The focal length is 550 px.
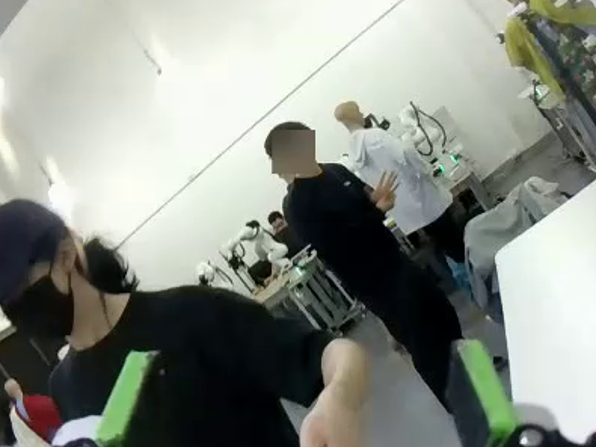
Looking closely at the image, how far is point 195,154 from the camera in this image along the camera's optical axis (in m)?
6.05

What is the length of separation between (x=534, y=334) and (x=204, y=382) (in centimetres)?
70.3

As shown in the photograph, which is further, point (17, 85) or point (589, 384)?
point (17, 85)

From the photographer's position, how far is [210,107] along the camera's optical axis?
5.92 meters

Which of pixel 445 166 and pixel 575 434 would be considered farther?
pixel 445 166

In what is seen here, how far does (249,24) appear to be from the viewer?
5695 millimetres

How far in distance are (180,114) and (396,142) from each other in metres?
3.59

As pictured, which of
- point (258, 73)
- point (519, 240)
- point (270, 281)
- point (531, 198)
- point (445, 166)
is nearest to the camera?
point (519, 240)

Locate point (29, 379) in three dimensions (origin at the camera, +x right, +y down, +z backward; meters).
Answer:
(-3.770, 2.264, -6.865)

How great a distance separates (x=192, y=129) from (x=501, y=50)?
3570 millimetres

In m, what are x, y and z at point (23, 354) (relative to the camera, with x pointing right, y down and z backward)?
(-3.892, 1.916, -6.957)

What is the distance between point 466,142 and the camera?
572.9 centimetres

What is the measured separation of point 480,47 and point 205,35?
9.997 ft

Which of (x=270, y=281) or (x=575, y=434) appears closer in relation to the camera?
(x=575, y=434)

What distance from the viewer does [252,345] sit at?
811mm

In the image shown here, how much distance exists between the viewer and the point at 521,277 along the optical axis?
1369mm

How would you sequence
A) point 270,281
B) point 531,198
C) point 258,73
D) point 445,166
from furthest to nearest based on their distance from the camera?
point 258,73
point 270,281
point 445,166
point 531,198

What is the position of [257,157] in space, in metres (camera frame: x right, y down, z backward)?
(-0.449, -0.723, -5.978)

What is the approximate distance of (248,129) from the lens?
5.93 m

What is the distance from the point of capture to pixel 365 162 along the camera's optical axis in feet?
10.02

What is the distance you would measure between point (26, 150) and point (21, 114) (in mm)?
467

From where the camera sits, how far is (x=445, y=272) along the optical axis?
3.85 meters

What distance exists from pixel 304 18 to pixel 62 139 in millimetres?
3241
